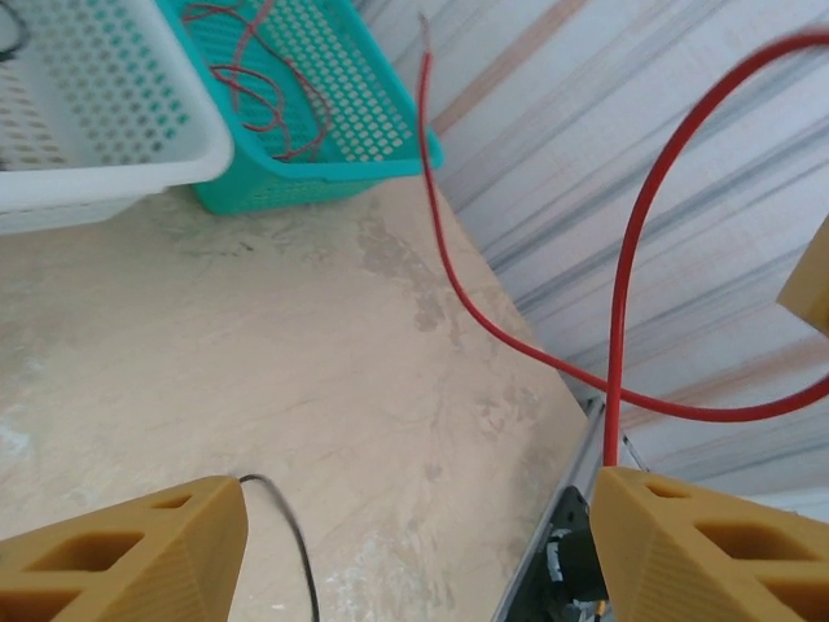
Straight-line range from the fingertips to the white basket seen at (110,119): 0.356 metres.
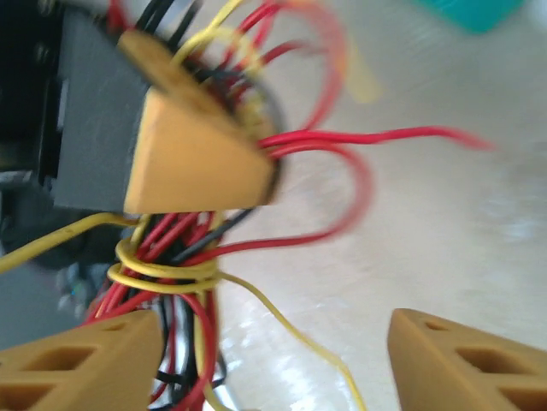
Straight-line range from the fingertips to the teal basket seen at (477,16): 0.350 metres.
